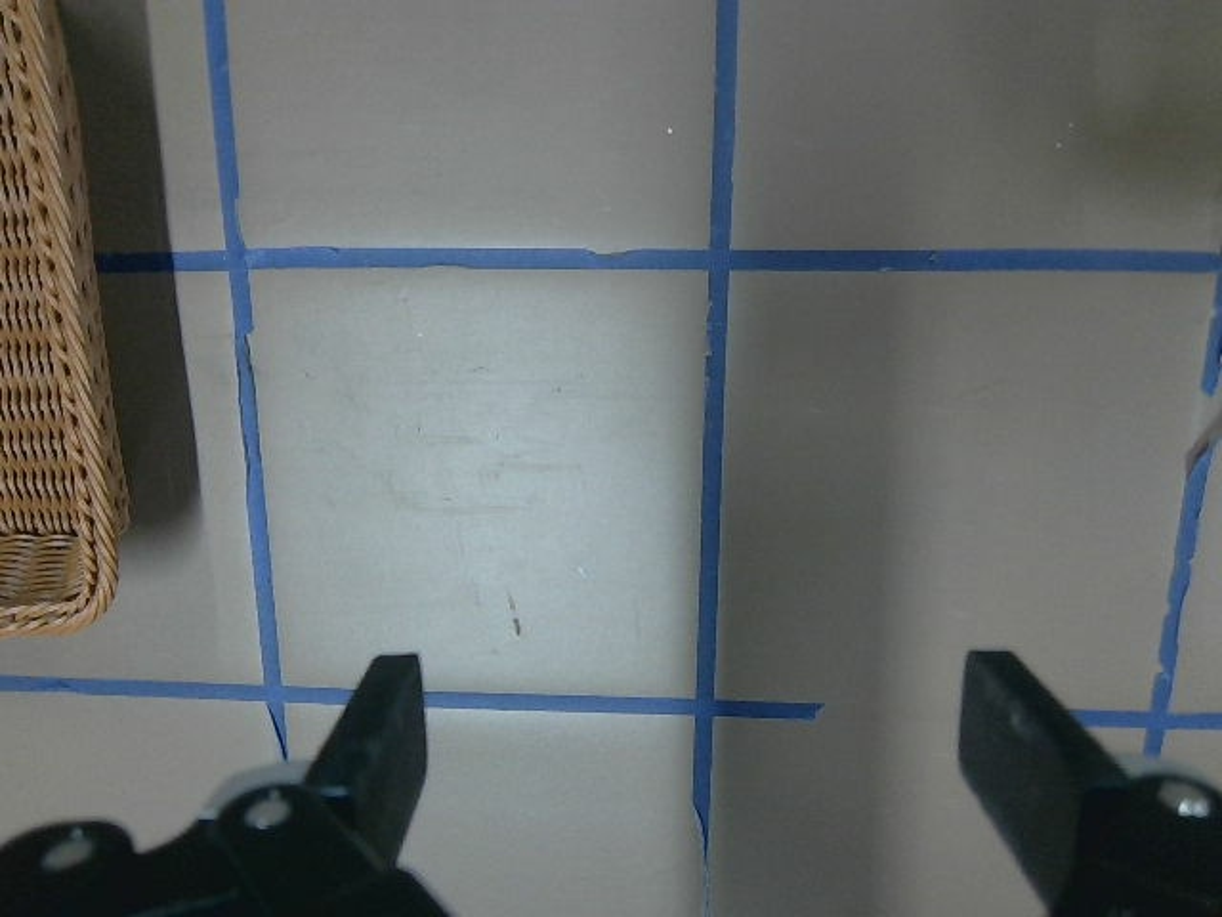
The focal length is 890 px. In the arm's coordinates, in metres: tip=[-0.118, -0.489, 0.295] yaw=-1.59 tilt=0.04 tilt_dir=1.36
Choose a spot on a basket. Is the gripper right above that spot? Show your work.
Basket: at (44, 583)
Where the gripper would land: (683, 415)
Gap right in the picture ≈ -0.306 m
Gap up in the picture ≈ -0.071 m
Picture right, in the arm's axes = (cos(yaw), sin(yaw)) = (cos(-1.59), sin(-1.59)) = (-0.019, -1.000)
Picture up, in the arm's axes = (-sin(yaw), cos(yaw)) = (1.000, -0.019)
Move = gap right × picture right + gap up × picture up = -0.306 × (-0.019, -1.000) + (-0.071) × (1.000, -0.019) = (-0.065, 0.307) m
New position = tip + move = (-0.118, -0.489) + (-0.065, 0.307) = (-0.183, -0.182) m
Distance to move = √((-0.065)² + 0.307²) = 0.314 m
Lined up (within 0.02 m)? 0.314 ≥ 0.02, so no
